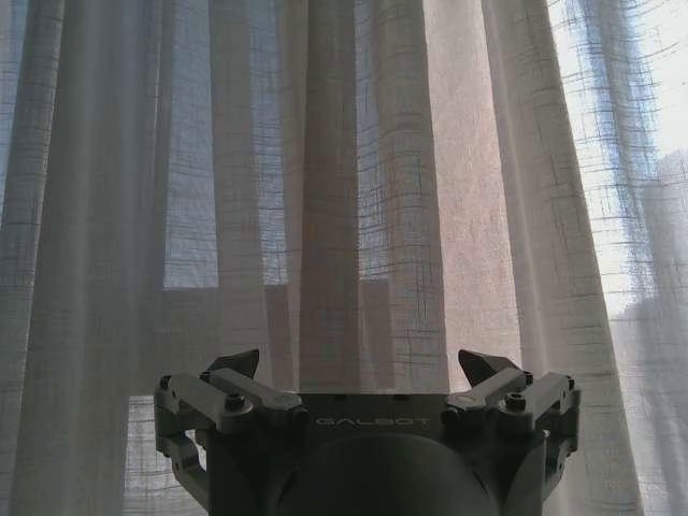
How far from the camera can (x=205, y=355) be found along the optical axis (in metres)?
0.369
